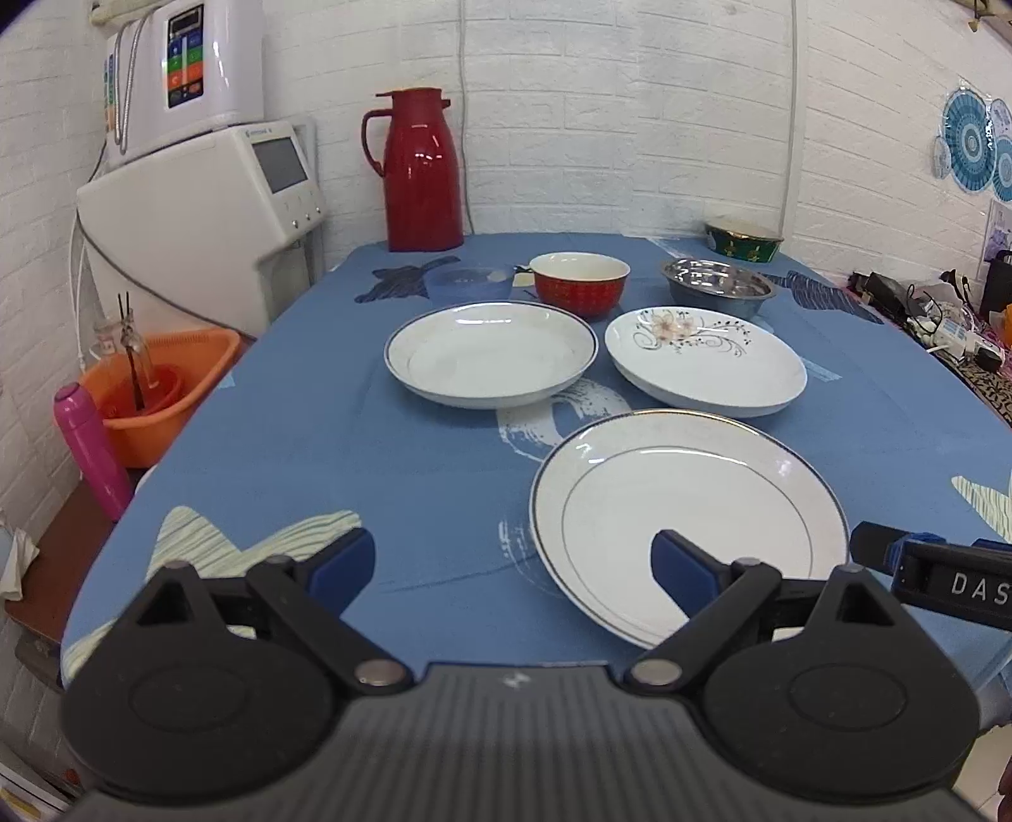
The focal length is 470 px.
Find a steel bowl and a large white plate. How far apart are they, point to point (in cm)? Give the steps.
Steel bowl: pixel (687, 286), depth ≈ 47.7 cm
Large white plate: pixel (482, 355), depth ≈ 42.2 cm
Difference in the image plane ≈ 23.0 cm
Depth difference = 47.7 − 42.2 = 5.5 cm
Total distance = √(difference in the image plane² + depth difference²) = √(23.0² + 5.5²) = 23.6 cm
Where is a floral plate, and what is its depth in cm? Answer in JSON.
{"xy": [690, 358], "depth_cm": 42.5}
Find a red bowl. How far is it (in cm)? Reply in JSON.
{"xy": [581, 284], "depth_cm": 45.5}
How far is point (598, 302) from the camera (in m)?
0.473
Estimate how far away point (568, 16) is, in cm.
63.1
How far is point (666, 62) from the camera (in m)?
0.683
